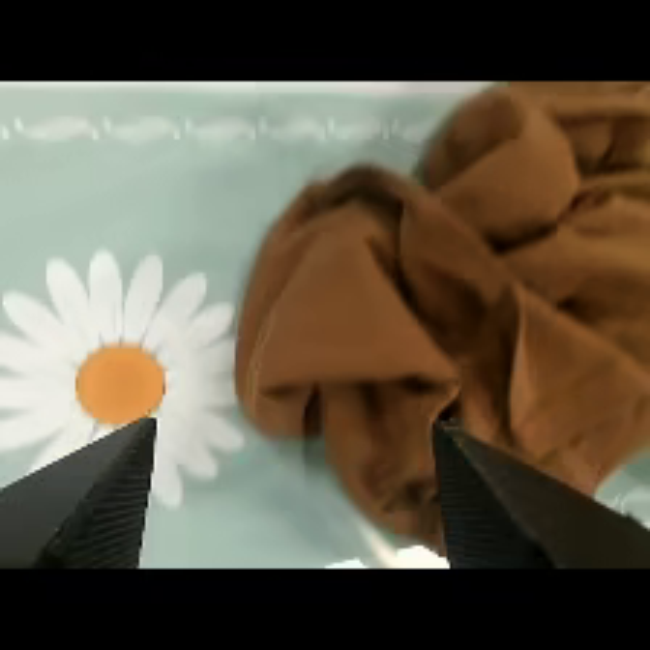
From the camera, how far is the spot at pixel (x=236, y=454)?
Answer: 32.5 cm.
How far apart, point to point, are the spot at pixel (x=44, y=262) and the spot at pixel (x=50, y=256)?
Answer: 0.3 cm.
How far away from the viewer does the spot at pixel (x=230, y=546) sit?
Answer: 32.8 cm.
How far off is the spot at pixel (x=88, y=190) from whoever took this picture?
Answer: 29.3 cm.
